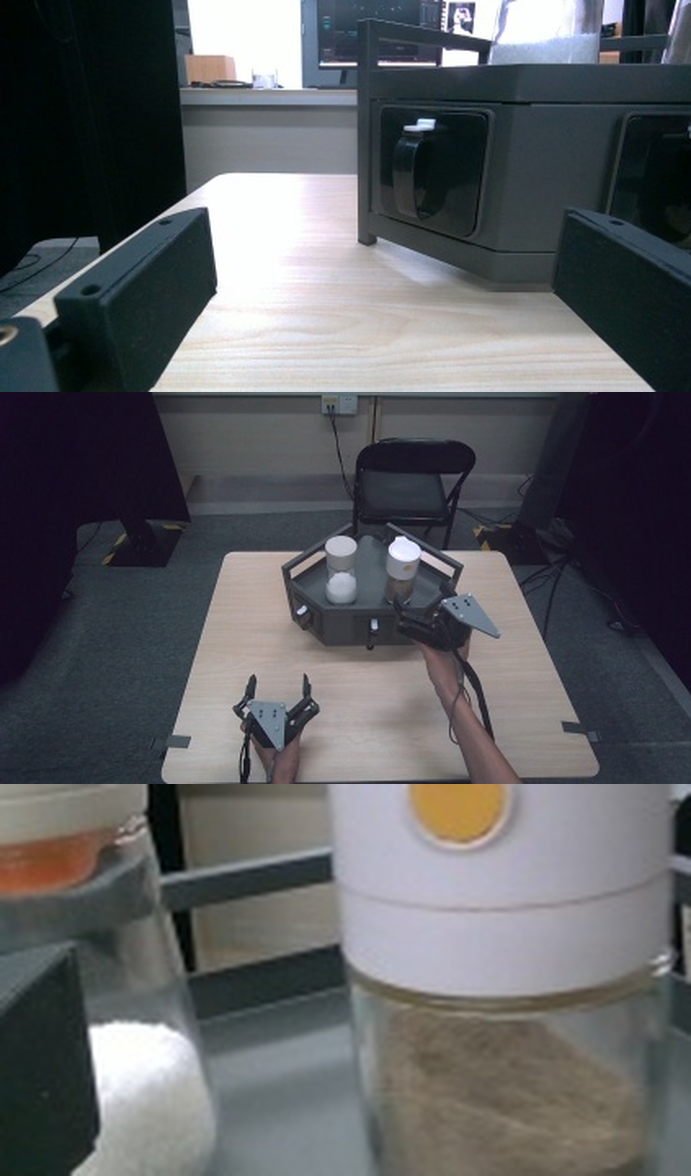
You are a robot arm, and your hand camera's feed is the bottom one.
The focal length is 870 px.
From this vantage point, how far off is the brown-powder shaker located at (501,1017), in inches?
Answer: 6.4 in
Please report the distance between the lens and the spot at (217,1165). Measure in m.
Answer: 0.296 m
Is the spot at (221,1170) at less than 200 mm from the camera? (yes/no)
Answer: no
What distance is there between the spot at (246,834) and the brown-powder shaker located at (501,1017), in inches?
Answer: 68.4 in
